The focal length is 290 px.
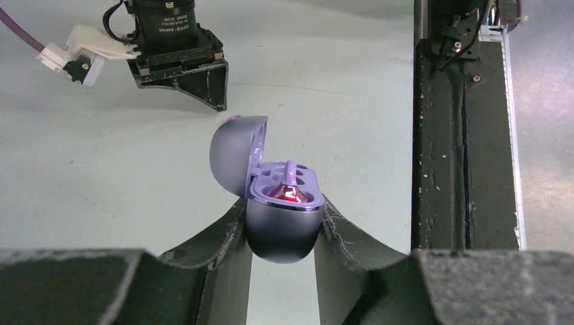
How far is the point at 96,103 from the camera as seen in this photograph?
416mm

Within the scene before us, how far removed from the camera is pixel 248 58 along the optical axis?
17.12 inches

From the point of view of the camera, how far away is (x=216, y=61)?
329mm

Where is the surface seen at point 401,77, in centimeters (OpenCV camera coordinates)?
(16.3, -12.4, 42.3)

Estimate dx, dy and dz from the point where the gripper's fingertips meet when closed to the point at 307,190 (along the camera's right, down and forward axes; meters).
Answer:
(0.009, -0.008, -0.038)

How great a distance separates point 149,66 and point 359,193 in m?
0.28

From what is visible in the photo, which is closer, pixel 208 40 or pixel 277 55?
pixel 208 40

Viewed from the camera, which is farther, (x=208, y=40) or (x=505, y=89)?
(x=505, y=89)

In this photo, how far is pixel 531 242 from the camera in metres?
0.35

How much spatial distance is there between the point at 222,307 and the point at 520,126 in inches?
18.44

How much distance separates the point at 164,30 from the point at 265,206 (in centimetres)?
26.5

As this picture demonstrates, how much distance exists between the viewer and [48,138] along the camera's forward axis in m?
0.40

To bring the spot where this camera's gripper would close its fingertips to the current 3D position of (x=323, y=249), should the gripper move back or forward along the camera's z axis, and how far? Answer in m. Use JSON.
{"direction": "back", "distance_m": 0.038}

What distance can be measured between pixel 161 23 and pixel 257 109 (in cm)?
16.3

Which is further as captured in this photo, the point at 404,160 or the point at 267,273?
the point at 404,160

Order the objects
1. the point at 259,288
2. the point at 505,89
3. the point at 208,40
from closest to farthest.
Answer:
the point at 208,40 < the point at 259,288 < the point at 505,89

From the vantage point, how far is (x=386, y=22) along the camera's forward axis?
1.487 feet

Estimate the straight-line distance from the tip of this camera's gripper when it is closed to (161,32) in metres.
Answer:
0.24

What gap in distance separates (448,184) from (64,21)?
622mm

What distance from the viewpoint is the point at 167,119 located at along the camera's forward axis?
1.333ft

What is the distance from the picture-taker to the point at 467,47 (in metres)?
0.41

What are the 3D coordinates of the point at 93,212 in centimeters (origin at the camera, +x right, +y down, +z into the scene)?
(-25.0, 6.3, 37.0)

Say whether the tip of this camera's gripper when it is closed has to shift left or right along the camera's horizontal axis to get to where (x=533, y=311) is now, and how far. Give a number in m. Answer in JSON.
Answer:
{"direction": "right", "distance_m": 0.026}

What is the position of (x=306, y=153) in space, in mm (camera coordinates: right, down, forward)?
(24, -13, 390)

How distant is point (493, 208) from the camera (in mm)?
360

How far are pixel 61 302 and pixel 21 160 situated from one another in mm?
497

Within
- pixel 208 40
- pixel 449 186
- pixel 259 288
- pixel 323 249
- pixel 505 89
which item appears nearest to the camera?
pixel 323 249
